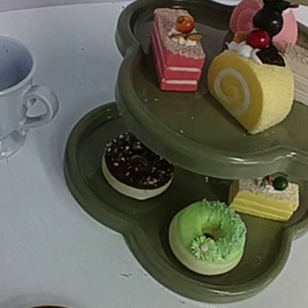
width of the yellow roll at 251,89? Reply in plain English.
A grasp on the yellow roll at 251,89 requires a jaw opening of about 63 millimeters.
